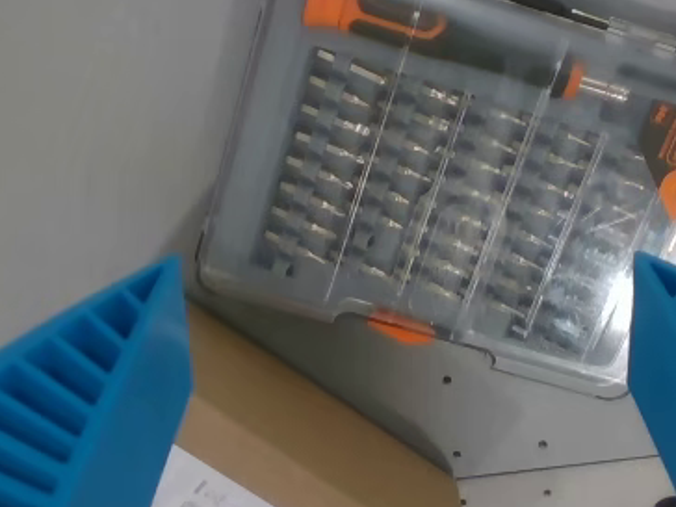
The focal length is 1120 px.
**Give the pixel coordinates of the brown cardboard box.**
x=296, y=450

